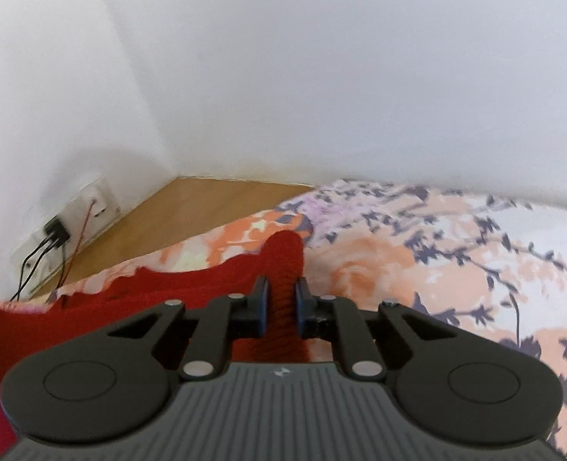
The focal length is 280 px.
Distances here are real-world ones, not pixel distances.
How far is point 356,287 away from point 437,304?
0.187 ft

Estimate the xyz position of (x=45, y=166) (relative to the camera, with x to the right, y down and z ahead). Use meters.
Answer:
(-0.439, -0.109, 0.372)

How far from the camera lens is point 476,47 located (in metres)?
0.140

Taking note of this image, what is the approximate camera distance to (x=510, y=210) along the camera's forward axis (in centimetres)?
17.1

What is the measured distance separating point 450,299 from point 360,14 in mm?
229

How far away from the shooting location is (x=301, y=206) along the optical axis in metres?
0.293

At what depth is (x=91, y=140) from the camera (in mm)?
433

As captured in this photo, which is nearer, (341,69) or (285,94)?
(341,69)

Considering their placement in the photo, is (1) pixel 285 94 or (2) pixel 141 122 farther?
(2) pixel 141 122

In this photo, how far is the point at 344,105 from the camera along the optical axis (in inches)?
9.88

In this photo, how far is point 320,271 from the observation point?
21.4cm

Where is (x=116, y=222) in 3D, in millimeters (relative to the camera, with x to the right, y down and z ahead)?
(-339, -11, 500)

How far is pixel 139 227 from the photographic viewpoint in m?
0.443

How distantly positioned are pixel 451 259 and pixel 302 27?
0.239 m

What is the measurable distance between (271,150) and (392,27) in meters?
0.223

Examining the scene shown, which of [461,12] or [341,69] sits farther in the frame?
[341,69]

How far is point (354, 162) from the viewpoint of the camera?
0.290 m
